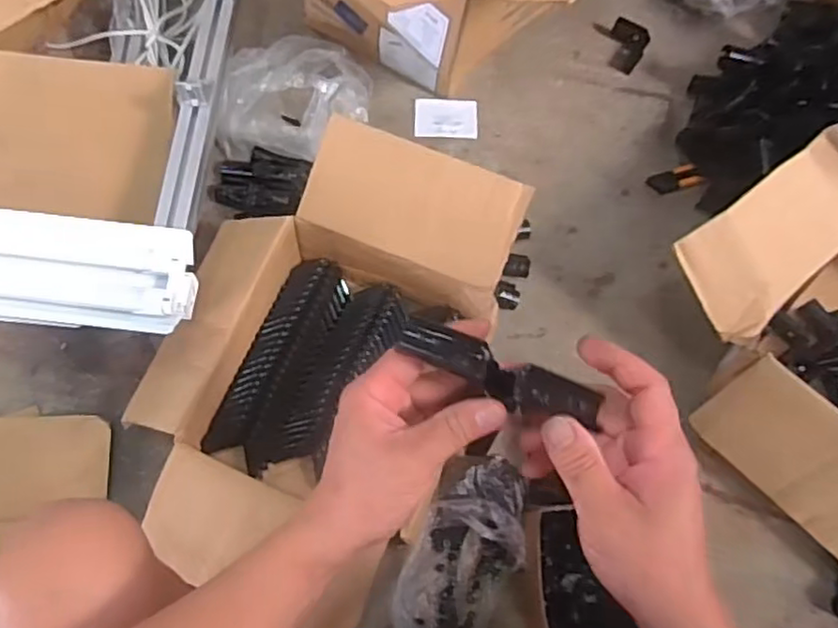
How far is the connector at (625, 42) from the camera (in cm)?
101.7
